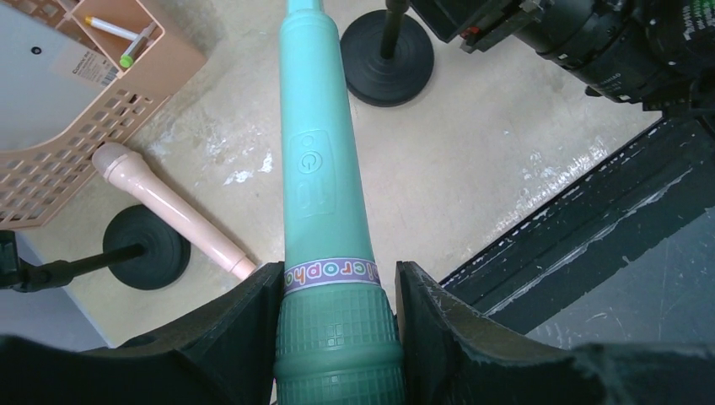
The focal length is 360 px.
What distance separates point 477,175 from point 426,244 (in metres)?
0.105

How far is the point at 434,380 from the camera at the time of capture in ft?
0.294

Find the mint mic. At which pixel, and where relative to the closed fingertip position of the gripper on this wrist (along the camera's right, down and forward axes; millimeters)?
(325, 169), offset (-6, -39, -12)

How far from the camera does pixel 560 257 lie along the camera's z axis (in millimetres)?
434

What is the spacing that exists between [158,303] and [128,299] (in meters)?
0.042

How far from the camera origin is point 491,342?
6.9 cm

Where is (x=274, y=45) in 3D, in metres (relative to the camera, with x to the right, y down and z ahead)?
(-0.109, -0.196, 0.443)

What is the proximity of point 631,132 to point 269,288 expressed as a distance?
18.81 inches

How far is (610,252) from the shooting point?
0.428 meters

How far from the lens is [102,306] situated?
48.7 centimetres

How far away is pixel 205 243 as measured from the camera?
0.434 m

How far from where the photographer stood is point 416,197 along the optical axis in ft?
1.465

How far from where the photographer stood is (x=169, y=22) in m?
0.409

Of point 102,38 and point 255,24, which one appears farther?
point 255,24

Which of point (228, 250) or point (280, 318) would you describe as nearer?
point (280, 318)

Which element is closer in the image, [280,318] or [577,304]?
[280,318]

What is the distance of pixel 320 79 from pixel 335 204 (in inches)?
2.30

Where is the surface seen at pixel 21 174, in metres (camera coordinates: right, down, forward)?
(-0.365, -0.034, 0.384)
